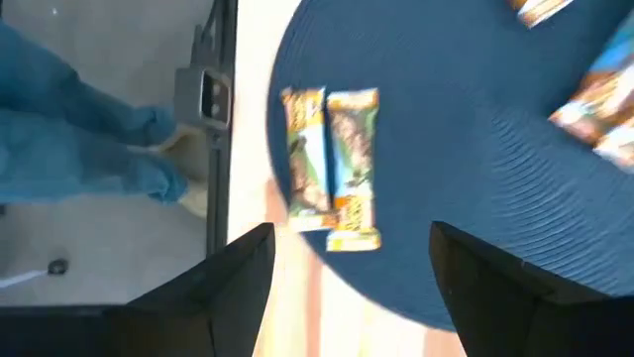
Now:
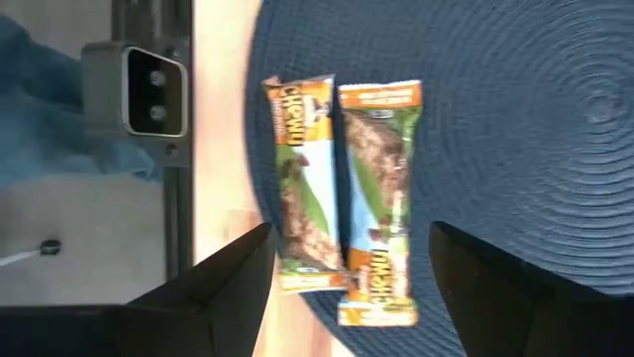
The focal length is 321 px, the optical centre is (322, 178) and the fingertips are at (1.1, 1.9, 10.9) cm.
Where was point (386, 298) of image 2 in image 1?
[358, 228]
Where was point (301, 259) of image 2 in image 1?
[303, 204]
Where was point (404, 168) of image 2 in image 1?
[368, 143]
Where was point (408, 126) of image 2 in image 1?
[370, 117]
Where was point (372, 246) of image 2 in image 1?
[348, 192]
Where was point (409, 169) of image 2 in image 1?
[371, 144]
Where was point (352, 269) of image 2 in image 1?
[335, 209]
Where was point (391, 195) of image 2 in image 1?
[360, 159]
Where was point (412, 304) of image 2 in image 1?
[376, 233]
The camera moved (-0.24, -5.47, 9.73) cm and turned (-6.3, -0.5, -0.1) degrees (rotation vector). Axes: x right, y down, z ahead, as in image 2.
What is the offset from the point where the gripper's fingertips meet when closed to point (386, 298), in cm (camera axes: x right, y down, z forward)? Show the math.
In image 1: (358, 228)
Lens distortion: small
Without the rotation = (358, 228) rotated by (6.3, 0.5, 0.1) degrees = (360, 192)
Disparity in y = 192 - 298 = -106 px
Pixels from centre = 192 - 178 = 14 px
Depth = (focal length × move down - pixels from centre × move ahead) / disparity = (321 × (-5.47) - 14 × 9.73) / (-106) = (-1755.87 - 136.22) / (-106) = -1892.09 / (-106) = 17.8 cm
Right of the camera = (x - centre x) × depth / focal length = (386 - 322) × 17.8 / 321 = 3.5 cm
Down from the camera = (y - centre y) × depth / focal length = (298 - 178) × 17.8 / 321 = 6.7 cm
Offset = (right, down, depth) - fingertips = (3.5, 6.7, 17.8) - (1.1, 1.9, 10.9) = (2.4, 4.8, 6.9) cm
Would closing now pinch that exact spot? no
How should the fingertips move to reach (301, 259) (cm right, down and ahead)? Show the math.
In image 1: (303, 204)
Lens distortion: small
Without the rotation = (303, 204) rotated by (6.3, 0.5, 0.1) degrees = (306, 169)
Disparity in y = 169 - 259 = -90 px
Pixels from centre = 169 - 178 = -9 px
Depth = (focal length × move down - pixels from centre × move ahead) / disparity = (321 × (-5.47) - (-9) × 9.73) / (-90) = (-1755.87 - (-87.57)) / (-90) = -1668.3 / (-90) = 18.5 cm
Right of the camera = (x - centre x) × depth / focal length = (301 - 322) × 18.5 / 321 = -1.2 cm
Down from the camera = (y - centre y) × depth / focal length = (259 - 178) × 18.5 / 321 = 4.7 cm
Offset = (right, down, depth) - fingertips = (-1.2, 4.7, 18.5) - (1.1, 1.9, 10.9) = (-2.3, 2.8, 7.6) cm
Would closing now pinch that exact spot? no
